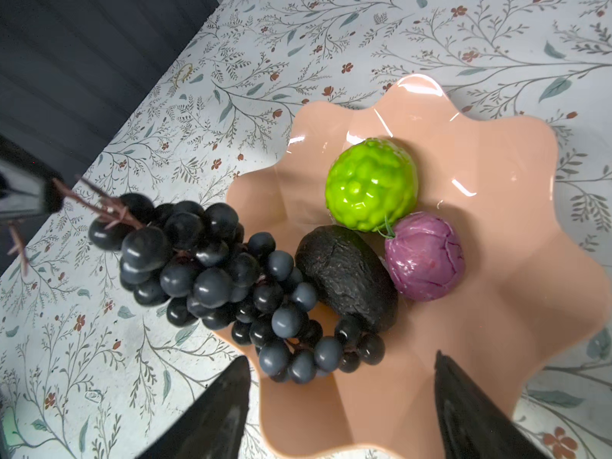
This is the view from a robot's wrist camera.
Q: If the frame stays fixed, which way must the picture move to put the peach-pink fruit bowl at (506,238) in the centre, right or left?
A: Left
Q: If you slide a sheet of paper down over the printed photo from its top edge, which of the bumpy lime-green fruit at (371,184) or the black avocado gets hidden first?
A: The bumpy lime-green fruit
Q: If the items were listed from top to bottom as they appear in the image, would the bumpy lime-green fruit at (371,184) come after the purple fruit at (425,256)?
A: No
